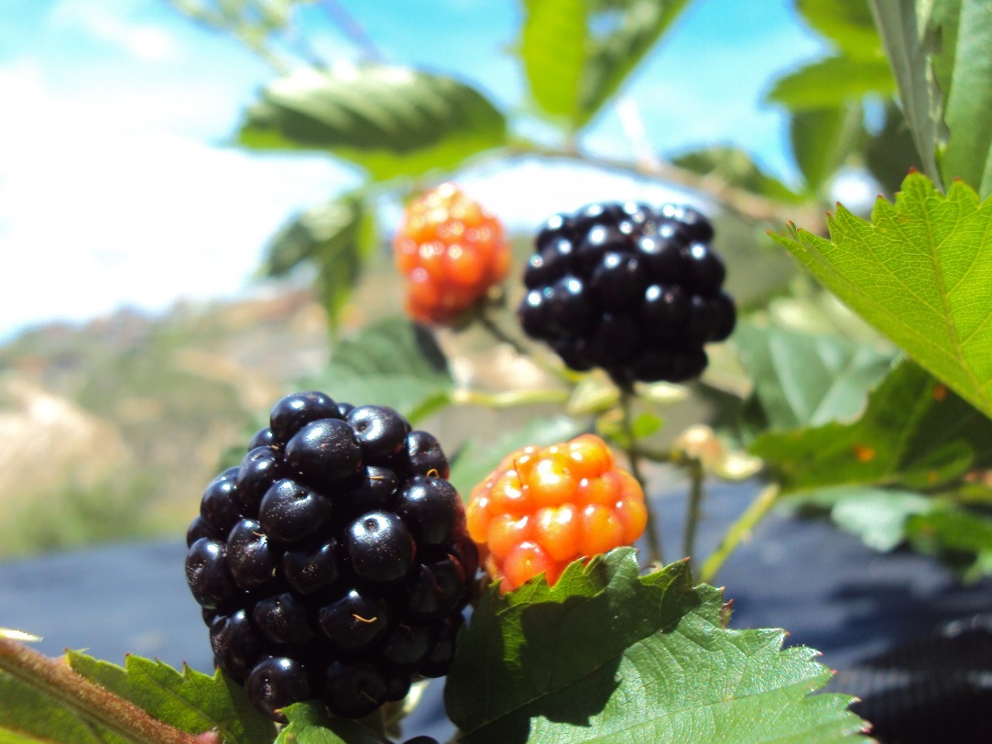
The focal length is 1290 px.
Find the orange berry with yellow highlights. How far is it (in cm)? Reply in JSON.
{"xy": [554, 509], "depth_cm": 11.0}
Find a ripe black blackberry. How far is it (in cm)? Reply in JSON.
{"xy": [332, 559], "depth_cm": 10.3}
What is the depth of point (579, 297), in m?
0.150
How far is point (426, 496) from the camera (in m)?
0.106
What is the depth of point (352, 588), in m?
0.104
